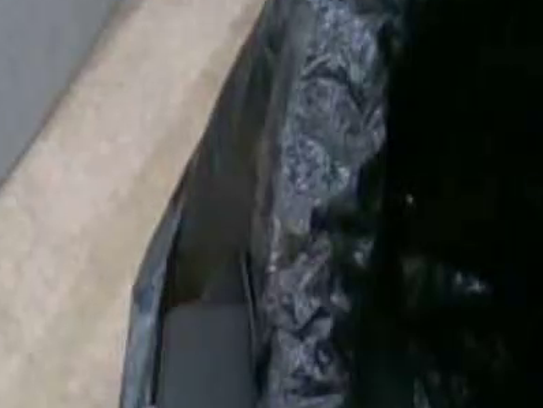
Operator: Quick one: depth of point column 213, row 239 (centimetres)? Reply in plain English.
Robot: That's 13.1 centimetres.
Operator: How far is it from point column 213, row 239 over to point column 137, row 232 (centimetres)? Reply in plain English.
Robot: Around 48.1 centimetres, point to point.
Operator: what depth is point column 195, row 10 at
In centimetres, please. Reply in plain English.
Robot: It's 79.8 centimetres away.
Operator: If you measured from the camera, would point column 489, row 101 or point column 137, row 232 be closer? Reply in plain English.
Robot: The nearer one is point column 489, row 101.
